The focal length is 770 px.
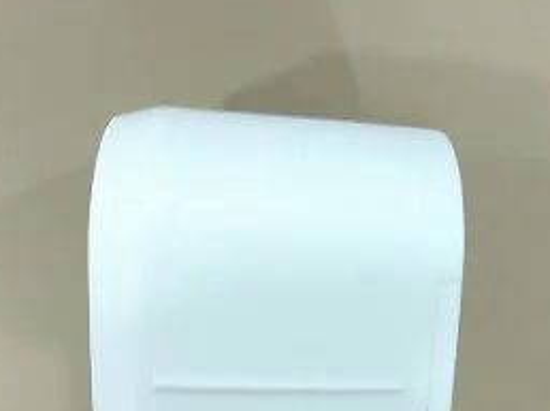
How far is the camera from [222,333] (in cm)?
9.1

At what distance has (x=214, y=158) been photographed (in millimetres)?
92

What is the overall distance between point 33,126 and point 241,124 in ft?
0.28

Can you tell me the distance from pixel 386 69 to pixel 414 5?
16mm

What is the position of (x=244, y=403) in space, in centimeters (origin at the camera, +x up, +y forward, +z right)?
(-2.4, 9.2, -0.4)

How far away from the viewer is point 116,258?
9.1cm

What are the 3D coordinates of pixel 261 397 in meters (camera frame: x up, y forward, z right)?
(-0.023, 0.092, -0.002)

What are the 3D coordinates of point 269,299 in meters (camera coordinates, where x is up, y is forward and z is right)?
(-0.011, 0.091, -0.001)

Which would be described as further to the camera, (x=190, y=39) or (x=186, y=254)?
(x=190, y=39)

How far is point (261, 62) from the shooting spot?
0.17m

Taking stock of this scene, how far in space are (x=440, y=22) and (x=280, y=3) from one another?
0.117 feet

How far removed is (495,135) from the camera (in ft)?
0.55

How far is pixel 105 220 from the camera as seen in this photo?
9.2 cm

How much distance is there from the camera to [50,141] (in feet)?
0.55

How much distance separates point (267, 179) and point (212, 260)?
0.01 metres

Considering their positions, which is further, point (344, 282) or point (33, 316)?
point (33, 316)

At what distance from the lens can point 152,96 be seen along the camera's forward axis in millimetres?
166

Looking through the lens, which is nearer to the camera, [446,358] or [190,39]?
[446,358]

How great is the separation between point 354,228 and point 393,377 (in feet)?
0.06

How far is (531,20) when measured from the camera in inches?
6.54
